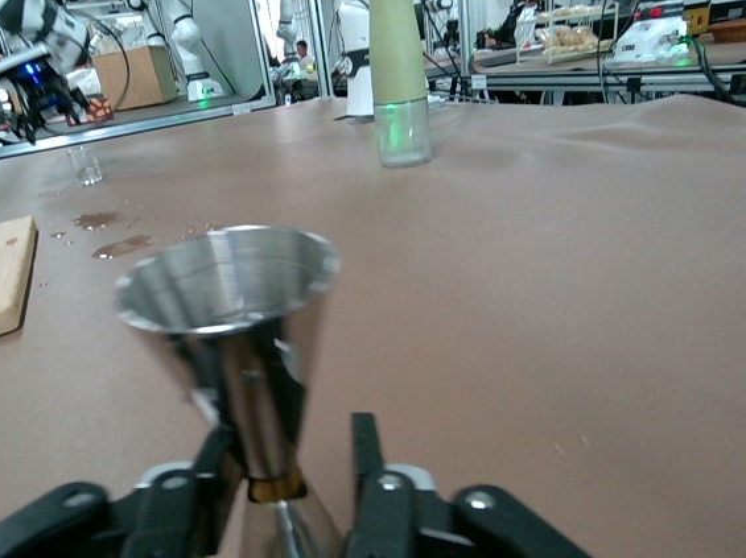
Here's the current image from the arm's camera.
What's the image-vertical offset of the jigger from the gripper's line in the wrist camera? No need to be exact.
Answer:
5 centimeters up
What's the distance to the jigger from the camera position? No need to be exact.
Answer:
14 centimeters
